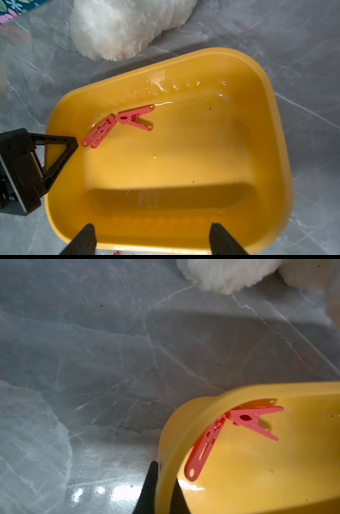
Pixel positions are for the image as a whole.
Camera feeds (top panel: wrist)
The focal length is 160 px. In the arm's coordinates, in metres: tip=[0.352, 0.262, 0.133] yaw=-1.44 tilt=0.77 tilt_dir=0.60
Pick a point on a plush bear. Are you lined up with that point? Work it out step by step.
Plush bear: at (122, 24)
Spot straight below the gripper: (185, 203)
Offset right in the image: about -0.037 m
Offset up in the image: about 0.168 m
Image right, in the arm's axes = (cos(yaw), sin(yaw)) = (cos(-1.44), sin(-1.44)) = (0.130, -0.991)
Image up, in the arm's axes = (-sin(yaw), cos(yaw)) = (0.991, 0.130)
Move = offset right * image right + offset up * image up = -0.037 * (0.130, -0.991) + 0.168 * (0.991, 0.130) = (0.162, 0.059) m
Target = tip + move = (0.352, 0.262) + (0.162, 0.059) = (0.514, 0.321) m
Distance to move = sqrt(0.162^2 + 0.059^2) = 0.172 m
Lined up (within 0.02 m)? 0.172 >= 0.02, so no
